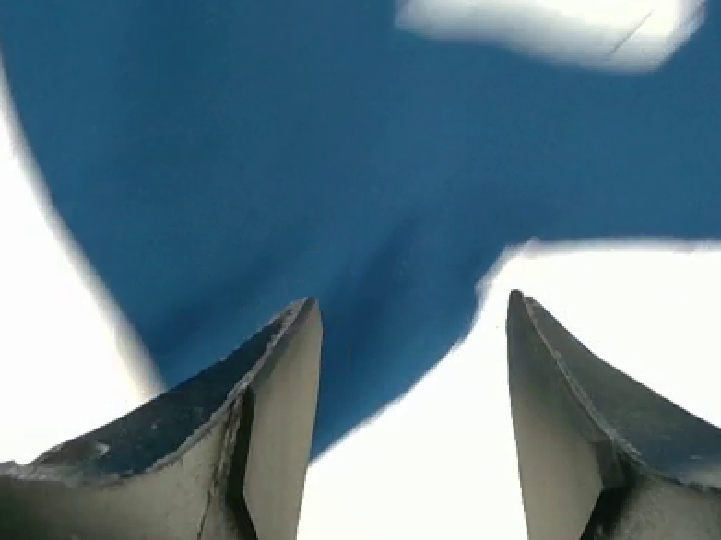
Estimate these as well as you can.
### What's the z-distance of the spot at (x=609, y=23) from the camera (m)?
Depth: 0.367 meters.

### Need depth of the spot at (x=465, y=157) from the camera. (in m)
0.354 meters from the camera.

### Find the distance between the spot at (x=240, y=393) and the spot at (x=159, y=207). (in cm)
Roughly 22.3 centimeters.

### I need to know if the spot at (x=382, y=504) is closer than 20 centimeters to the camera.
No

